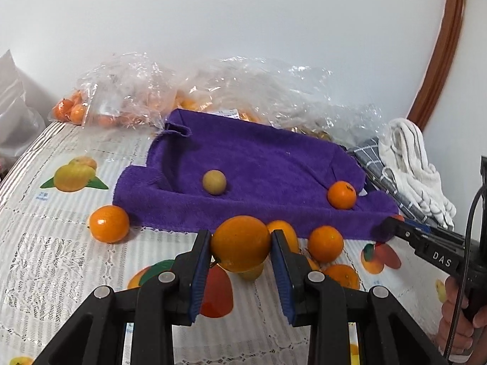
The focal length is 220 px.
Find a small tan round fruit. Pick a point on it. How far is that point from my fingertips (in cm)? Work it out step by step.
Where the fingertips would meet: pixel (241, 237), depth ≈ 13.1 cm
Small tan round fruit: pixel (214, 182), depth ≈ 23.3 cm
Forward = object depth − fingertip depth = 23.3 − 13.1 = 10.2 cm
Right of the fingertips ≈ -2.8 cm
Down from the fingertips ≈ -3.2 cm
Distance = √(forward² + right² + down²) = √(10.2² + (-2.8)² + (-3.2)²) = 11.1 cm
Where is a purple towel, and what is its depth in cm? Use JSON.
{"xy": [262, 161], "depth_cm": 33.6}
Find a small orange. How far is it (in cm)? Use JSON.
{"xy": [342, 195], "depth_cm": 27.3}
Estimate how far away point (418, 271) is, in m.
0.226
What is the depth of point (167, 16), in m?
0.312
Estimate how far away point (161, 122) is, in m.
0.290
